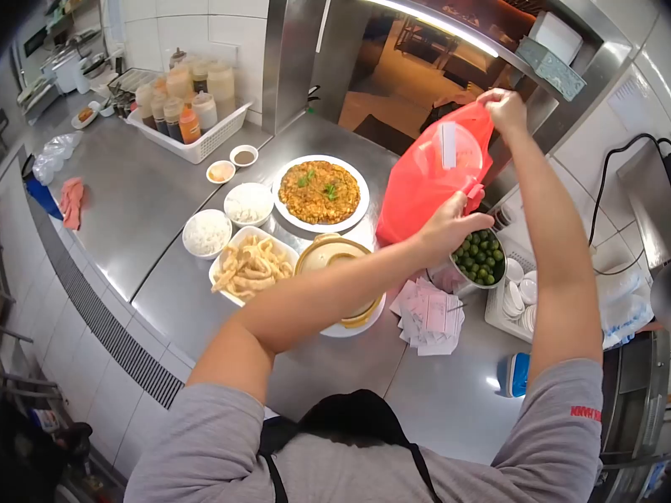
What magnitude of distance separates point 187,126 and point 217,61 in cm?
18.2

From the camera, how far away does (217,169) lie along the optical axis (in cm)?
55.7

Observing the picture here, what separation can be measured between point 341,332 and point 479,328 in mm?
369

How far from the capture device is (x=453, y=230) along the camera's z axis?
253 mm

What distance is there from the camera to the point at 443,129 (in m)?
0.35

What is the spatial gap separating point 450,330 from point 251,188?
49.8 centimetres

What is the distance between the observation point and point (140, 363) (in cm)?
101.2

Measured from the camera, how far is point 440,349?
46.9 cm

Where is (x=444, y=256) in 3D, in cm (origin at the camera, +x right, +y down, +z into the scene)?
(11.7, 0.5, 26.3)

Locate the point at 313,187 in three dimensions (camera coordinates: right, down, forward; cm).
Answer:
(-5.1, -14.9, 59.0)

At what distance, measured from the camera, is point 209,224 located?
45.4 cm

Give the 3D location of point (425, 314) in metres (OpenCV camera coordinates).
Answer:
(0.173, 0.121, 0.468)

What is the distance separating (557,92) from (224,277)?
656 mm

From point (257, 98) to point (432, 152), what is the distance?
1.574ft

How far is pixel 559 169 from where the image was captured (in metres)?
0.35

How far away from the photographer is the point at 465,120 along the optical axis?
412 mm

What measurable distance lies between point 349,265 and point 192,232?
341 mm

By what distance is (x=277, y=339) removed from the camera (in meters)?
0.24
